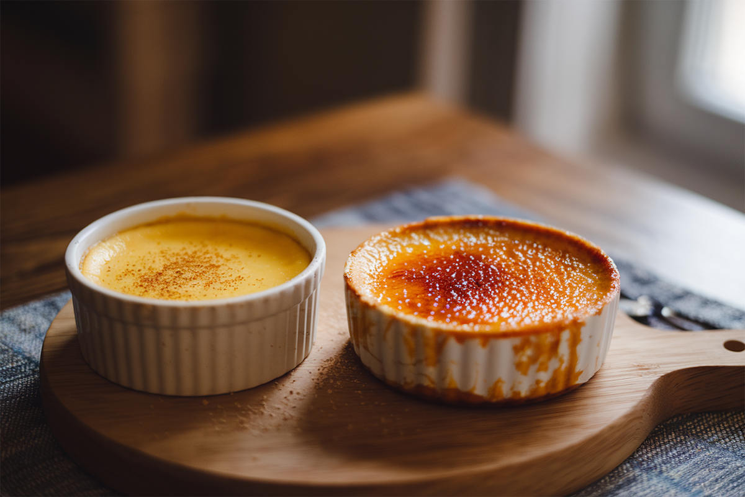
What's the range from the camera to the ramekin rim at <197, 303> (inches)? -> approx. 13.5 inches
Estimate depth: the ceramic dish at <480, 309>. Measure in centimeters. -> approx. 36.3 centimeters
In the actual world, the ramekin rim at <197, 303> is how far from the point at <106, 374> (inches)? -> approx. 1.8 inches
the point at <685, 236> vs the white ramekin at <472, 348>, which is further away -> the point at <685, 236>
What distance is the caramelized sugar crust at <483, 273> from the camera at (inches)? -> approx. 15.2 inches
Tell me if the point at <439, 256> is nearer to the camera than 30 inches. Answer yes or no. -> yes
